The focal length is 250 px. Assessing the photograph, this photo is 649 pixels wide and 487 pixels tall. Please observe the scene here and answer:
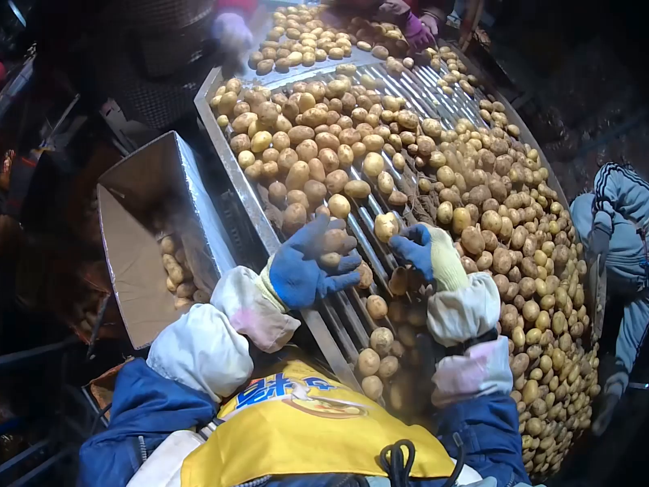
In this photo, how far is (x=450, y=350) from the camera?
11.90 inches

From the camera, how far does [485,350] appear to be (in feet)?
0.828

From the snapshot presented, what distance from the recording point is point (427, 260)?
34.5cm

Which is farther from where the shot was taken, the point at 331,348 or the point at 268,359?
the point at 331,348

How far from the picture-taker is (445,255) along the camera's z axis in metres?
0.338

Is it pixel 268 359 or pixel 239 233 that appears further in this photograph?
pixel 239 233

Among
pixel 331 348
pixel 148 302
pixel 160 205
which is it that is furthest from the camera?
pixel 160 205

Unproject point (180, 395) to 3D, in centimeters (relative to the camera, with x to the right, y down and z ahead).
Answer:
(-14.5, 16.0, 19.2)

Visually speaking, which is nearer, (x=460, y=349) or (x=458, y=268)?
(x=460, y=349)

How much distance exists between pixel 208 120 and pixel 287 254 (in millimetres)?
349

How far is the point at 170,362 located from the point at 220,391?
77mm

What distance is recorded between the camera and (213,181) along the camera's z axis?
2.351ft

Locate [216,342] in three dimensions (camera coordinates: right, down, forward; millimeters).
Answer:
(-123, 115, 255)

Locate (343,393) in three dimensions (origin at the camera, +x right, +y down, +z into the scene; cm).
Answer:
(3.0, 19.3, 28.2)

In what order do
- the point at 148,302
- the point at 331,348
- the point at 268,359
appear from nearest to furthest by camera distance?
the point at 268,359 → the point at 331,348 → the point at 148,302

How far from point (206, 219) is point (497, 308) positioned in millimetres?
499

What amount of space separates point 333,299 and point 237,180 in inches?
10.87

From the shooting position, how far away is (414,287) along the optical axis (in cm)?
47.6

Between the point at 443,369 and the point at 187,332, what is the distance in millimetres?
337

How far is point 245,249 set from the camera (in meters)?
0.713

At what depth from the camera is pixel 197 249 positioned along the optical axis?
42.1cm

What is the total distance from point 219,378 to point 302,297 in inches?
6.07

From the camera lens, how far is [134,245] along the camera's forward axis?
496 millimetres
